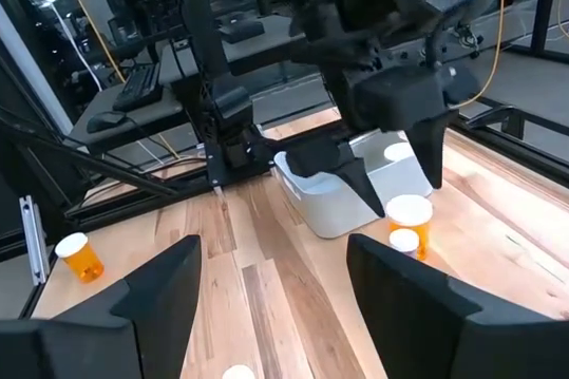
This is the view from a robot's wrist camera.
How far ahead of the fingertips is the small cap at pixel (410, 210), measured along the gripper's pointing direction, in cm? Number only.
23.7

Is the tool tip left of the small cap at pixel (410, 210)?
yes

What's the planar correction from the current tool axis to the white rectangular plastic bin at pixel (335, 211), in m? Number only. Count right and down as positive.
(+0.096, +0.115)

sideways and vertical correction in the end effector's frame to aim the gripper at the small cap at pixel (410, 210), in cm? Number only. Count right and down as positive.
(+16.2, +9.2)

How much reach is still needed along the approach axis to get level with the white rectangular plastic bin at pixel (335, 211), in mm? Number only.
284

